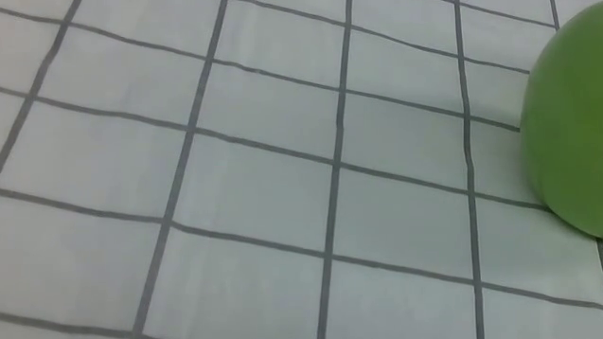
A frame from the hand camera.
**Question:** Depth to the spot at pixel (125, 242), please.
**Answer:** 0.245 metres

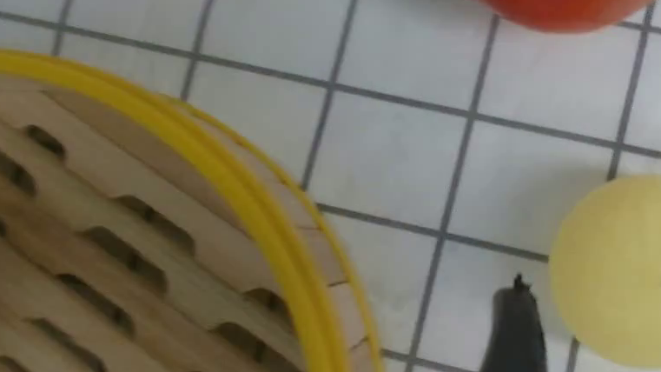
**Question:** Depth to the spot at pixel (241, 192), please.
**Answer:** 0.199 metres

